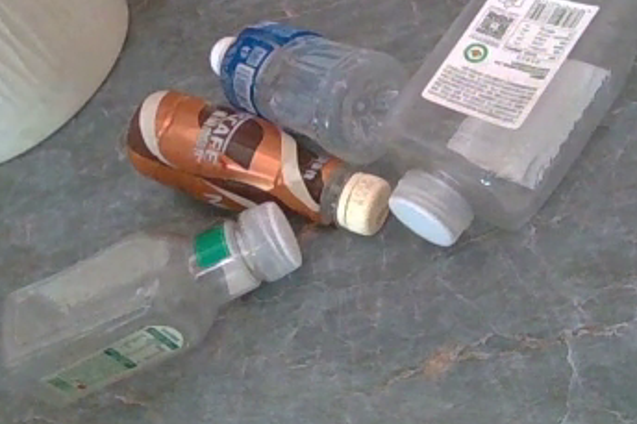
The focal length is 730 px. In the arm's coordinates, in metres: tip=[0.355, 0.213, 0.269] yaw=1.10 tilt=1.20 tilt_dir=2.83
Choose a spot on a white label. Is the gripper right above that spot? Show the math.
White label: at (519, 78)
Where the gripper would land: below the image
Gap right in the image ≈ 0.026 m
Gap up in the image ≈ 0.221 m
Image right, in the arm's axes = (cos(yaw), sin(yaw)) = (cos(1.10), sin(1.10)) = (0.454, 0.891)
Image up, in the arm's axes = (-sin(yaw), cos(yaw)) = (-0.891, 0.454)
Move = gap right × image right + gap up × image up = 0.026 × (0.454, 0.891) + 0.221 × (-0.891, 0.454) = (-0.185, 0.123) m
Goal = tip + move = (0.355, 0.213) + (-0.185, 0.123) = (0.170, 0.336) m
Length of the move = √((-0.185)² + 0.123²) = 0.222 m
Lined up (within 0.02 m)? 0.222 ≥ 0.02, so no
